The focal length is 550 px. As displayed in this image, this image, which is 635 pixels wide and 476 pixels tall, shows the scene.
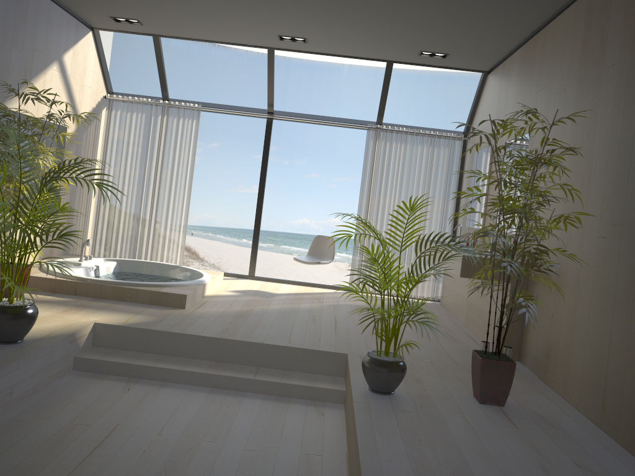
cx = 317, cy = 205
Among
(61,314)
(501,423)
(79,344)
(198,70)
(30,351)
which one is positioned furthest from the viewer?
(198,70)

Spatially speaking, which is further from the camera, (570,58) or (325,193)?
(325,193)

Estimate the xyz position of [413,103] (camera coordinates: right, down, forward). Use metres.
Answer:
(2.97, -3.12, 16.88)

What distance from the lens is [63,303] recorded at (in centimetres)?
443

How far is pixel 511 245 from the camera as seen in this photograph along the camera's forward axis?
10.6ft

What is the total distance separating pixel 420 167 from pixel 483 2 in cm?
272

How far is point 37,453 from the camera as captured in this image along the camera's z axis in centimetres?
253

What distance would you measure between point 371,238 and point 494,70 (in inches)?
94.5

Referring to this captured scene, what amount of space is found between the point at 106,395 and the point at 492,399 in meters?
2.29

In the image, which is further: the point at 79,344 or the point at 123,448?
the point at 79,344

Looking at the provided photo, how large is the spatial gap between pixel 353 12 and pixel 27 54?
3043mm

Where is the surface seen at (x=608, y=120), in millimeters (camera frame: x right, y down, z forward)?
(1748, -508, 3297)

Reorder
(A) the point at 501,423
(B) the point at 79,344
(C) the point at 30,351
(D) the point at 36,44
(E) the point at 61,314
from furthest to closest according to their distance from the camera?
(D) the point at 36,44, (E) the point at 61,314, (B) the point at 79,344, (C) the point at 30,351, (A) the point at 501,423

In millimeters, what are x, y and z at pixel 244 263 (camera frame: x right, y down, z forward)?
(-2284, 1824, 17063)

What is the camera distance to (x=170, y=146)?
682 cm

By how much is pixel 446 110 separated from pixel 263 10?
12453mm

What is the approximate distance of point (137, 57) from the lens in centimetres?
1560

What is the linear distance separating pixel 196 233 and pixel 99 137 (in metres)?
10.0

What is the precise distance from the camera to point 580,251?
3.47 metres

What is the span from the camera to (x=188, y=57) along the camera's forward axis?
16353mm

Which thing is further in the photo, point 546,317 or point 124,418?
point 546,317

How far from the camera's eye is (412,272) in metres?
3.24

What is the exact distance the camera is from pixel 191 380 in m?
3.66
